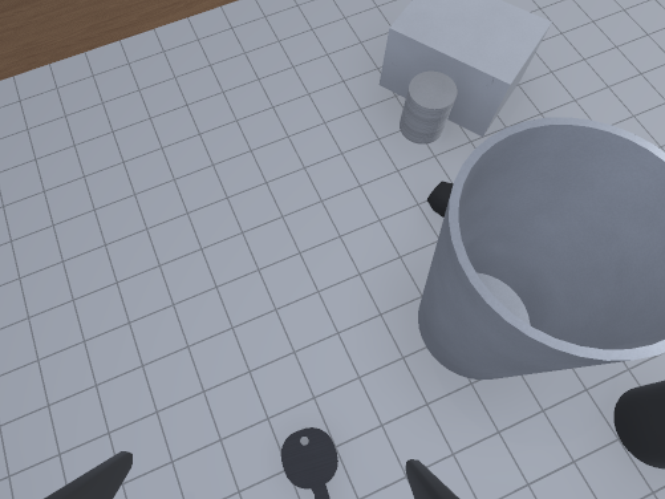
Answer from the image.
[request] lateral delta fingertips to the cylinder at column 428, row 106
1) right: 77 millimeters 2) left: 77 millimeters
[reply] 1) right: 77 millimeters
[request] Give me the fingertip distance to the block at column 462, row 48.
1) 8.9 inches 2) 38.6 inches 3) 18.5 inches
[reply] 1) 8.9 inches
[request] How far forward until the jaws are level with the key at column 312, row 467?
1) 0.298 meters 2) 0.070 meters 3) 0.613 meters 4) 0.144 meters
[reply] 2) 0.070 meters
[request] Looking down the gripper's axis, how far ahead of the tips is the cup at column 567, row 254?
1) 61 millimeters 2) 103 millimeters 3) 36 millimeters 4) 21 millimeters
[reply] 1) 61 millimeters
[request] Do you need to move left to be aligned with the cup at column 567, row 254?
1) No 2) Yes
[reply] 1) No
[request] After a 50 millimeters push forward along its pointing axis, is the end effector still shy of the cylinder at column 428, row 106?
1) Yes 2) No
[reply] 1) Yes
